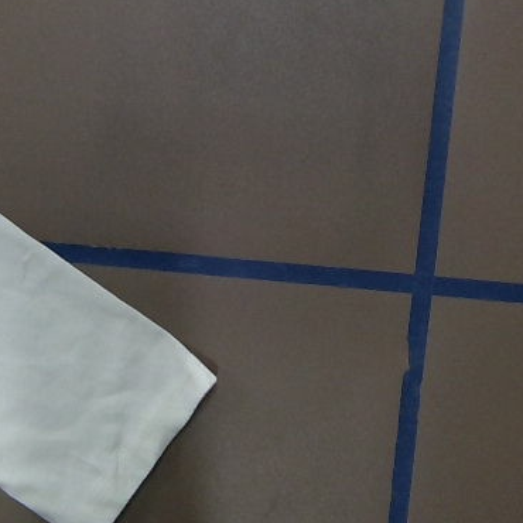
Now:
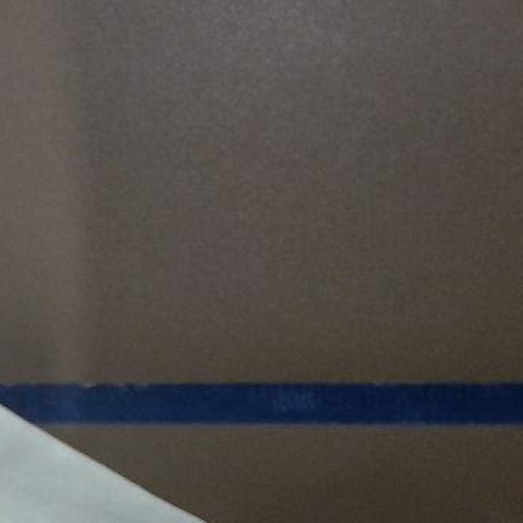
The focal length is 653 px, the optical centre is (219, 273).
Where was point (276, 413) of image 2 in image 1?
[179, 266]
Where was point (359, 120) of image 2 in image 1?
[230, 135]
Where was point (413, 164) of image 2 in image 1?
[252, 157]
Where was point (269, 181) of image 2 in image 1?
[186, 158]
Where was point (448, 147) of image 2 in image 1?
[269, 151]
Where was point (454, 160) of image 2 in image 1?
[271, 157]
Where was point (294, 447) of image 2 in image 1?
[186, 283]
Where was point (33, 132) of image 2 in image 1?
[79, 124]
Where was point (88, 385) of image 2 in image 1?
[93, 245]
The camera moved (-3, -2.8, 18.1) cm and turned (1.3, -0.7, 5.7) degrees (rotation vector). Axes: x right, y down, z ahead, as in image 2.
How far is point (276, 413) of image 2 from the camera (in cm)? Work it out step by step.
Same point in image 1: (179, 266)
Lens distortion: small
With the camera's turn undone = (179, 266) rotated by (-1.3, 0.7, -5.7) degrees = (187, 284)
Shift in y = 284 - 413 = -129 px
Pixels from centre = 284 - 273 = 11 px
Depth = (focal length * move down - pixels from centre * move ahead) / shift = (653 * (-2.8) - 11 * 18.1) / (-129) = (-1828.4 - 199.1) / (-129) = -2027.5 / (-129) = 15.7 cm
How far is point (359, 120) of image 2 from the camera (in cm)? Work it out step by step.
Same point in image 1: (230, 135)
Lens distortion: small
With the camera's turn undone = (230, 135) rotated by (-1.3, 0.7, -5.7) degrees = (225, 150)
Shift in x = 225 - 359 = -134 px
Pixels from centre = 225 - 219 = 6 px
Depth = (focal length * move right - pixels from centre * move ahead) / shift = (653 * (-3) - 6 * 18.1) / (-134) = (-1959 - 108.6) / (-134) = -2067.6 / (-134) = 15.4 cm
